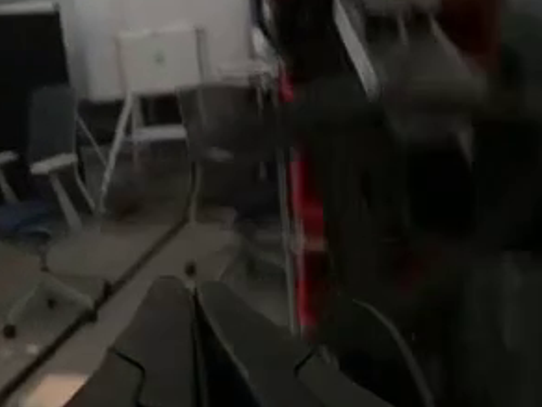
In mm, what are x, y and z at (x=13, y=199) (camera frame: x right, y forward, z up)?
(-1408, 3108, 20)

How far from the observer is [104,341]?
2543 mm

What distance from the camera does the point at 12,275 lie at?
134.43 inches

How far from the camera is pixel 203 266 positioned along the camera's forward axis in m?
3.386

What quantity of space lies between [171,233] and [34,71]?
5.078ft

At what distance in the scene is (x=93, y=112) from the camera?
484.5 cm

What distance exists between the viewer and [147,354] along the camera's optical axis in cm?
7.3

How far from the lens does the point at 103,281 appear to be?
318.6 centimetres

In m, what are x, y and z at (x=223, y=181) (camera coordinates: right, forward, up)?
(-0.245, 3.018, 0.111)

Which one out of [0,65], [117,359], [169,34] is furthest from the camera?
[169,34]

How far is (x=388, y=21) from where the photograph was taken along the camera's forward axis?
31.5 centimetres

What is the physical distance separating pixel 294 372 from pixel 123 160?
16.724 ft

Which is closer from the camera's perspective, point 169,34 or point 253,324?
point 253,324

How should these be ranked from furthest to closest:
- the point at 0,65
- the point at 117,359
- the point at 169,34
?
the point at 169,34 > the point at 0,65 > the point at 117,359

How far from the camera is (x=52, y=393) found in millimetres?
672

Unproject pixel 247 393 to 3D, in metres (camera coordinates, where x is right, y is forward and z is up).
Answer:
(-0.003, 0.072, -0.022)

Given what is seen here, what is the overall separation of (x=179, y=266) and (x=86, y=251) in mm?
702

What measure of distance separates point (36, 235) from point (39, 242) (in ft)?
0.158

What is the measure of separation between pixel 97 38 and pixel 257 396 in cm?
501.6

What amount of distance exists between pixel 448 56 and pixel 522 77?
0.124 meters

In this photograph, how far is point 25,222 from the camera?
2734 mm

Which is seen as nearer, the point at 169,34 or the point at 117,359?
the point at 117,359
